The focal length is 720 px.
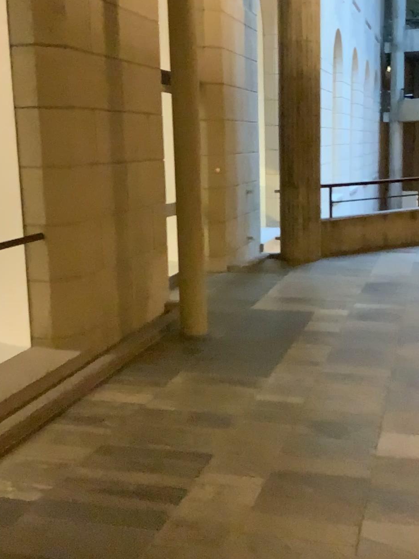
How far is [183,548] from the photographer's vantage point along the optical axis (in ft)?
9.02

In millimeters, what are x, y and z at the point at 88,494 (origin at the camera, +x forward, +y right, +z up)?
(3201, -516, -924)

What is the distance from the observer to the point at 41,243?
16.4 feet

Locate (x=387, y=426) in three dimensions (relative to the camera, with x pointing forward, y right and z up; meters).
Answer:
(3.79, 0.93, -0.77)

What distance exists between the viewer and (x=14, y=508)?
3.11 m

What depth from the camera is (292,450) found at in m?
3.57

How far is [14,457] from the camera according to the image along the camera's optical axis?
3610mm

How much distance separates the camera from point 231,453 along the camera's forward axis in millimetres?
3549

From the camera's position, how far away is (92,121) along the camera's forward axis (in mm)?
4941

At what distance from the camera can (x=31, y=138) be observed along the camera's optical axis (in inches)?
191

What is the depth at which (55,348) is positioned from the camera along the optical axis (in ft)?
16.7

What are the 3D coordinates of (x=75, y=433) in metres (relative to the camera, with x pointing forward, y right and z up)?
(3.86, -0.70, -0.80)
